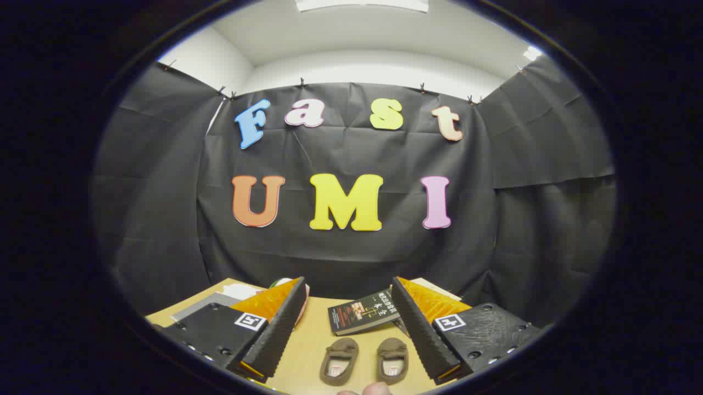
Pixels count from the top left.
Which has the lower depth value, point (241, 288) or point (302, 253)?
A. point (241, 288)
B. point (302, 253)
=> A
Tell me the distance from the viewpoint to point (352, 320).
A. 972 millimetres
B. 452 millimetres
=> B
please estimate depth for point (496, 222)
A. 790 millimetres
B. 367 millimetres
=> A
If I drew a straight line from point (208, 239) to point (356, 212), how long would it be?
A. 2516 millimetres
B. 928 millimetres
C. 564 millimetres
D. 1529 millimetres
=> B
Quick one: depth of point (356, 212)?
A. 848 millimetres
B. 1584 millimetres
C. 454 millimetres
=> A
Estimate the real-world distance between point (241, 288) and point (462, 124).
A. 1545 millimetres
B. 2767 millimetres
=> A
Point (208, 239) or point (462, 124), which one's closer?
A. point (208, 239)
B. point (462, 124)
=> A
